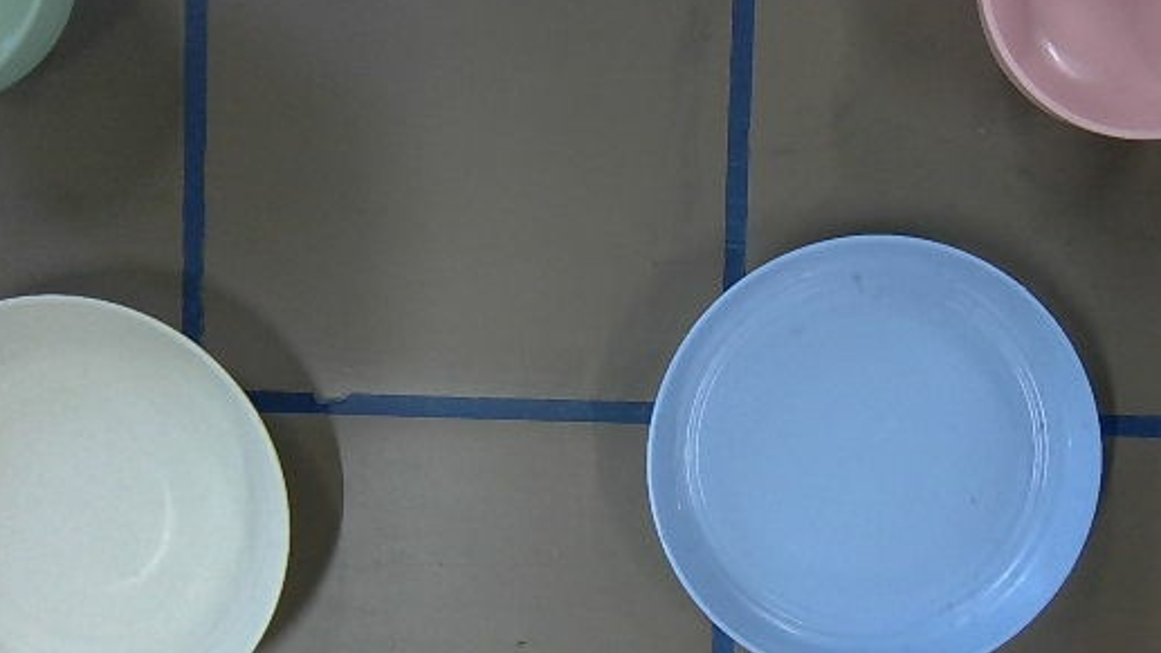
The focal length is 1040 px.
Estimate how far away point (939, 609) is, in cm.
48.2
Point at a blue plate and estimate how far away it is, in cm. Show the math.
Position in the image: (874, 447)
Edge pixels: (650, 460), (1099, 460)
Span in the image = 1099 - 650 = 449 px
Physical span ≈ 20.2 cm
Distance from the camera = focal length * physical span / span in the image = 1040 * 20.2 / 449 = 46.8 cm
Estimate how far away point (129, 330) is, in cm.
45.2
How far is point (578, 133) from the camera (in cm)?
47.1
